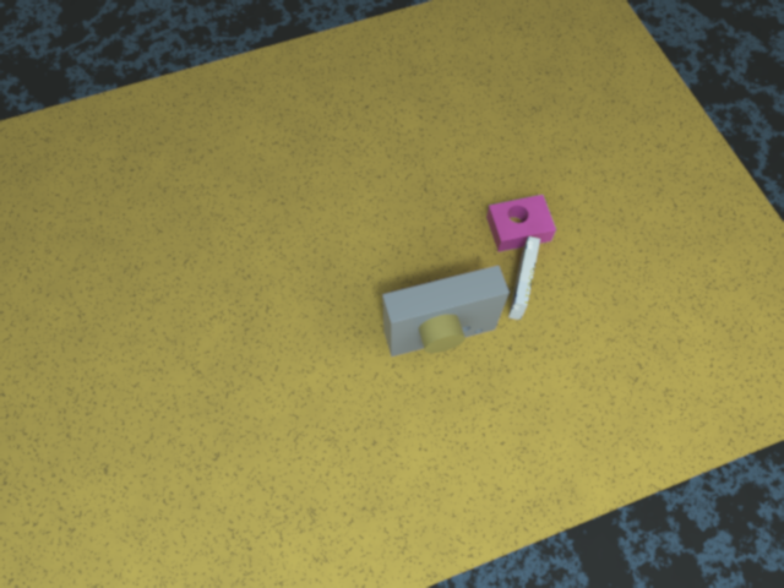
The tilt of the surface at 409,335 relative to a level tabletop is 90°.
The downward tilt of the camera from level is 65°.
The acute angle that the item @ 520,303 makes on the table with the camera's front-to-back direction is 15°.
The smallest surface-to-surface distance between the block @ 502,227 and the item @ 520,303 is 1.1cm.
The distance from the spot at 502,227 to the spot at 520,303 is 12.5cm.
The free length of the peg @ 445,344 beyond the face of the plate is 2.8cm.
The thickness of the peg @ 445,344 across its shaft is 5.2cm.
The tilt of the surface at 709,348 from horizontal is 0°.
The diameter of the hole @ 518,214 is 2.9cm.
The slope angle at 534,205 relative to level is 1°.
